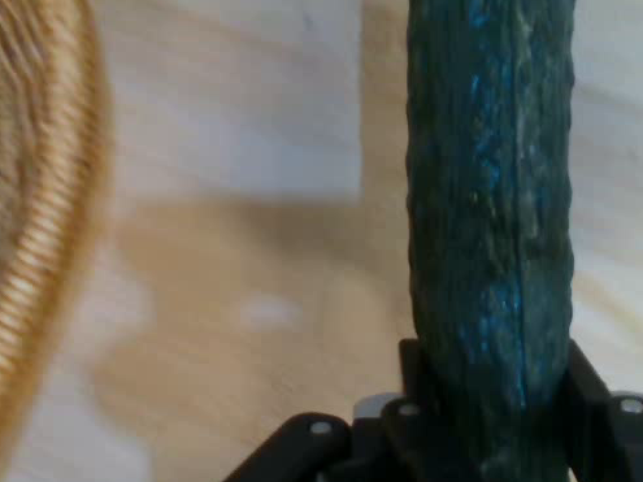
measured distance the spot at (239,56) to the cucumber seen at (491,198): 0.137 metres
